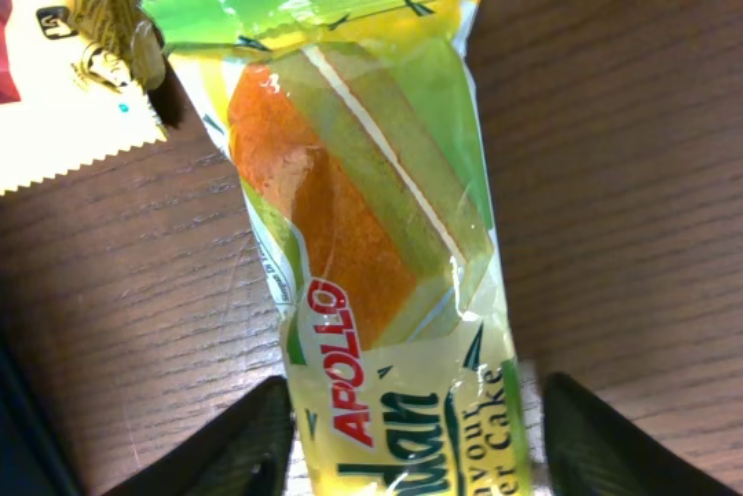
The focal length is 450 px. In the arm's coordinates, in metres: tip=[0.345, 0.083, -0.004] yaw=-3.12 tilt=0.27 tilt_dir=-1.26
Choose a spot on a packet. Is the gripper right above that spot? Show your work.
Packet: pixel (328, 84)
Spot straight below the gripper: (410, 410)
Offset right in the image ≈ -0.012 m
Offset up in the image ≈ 0.063 m
Image right, in the arm's axes = (cos(yaw), sin(yaw)) = (cos(-3.12), sin(-3.12)) = (-1.000, -0.022)
Image up, in the arm's axes = (-sin(yaw), cos(yaw)) = (0.022, -1.000)
Move = offset right × image right + offset up × image up = -0.012 × (-1.000, -0.022) + 0.063 × (0.022, -1.000) = (0.013, -0.063) m
Goal = tip + move = (0.345, 0.083) + (0.013, -0.063) = (0.358, 0.020) m
Distance to move = √(0.013² + (-0.063)²) = 0.064 m
Lined up (within 0.02 m)? 0.064 ≥ 0.02, so no
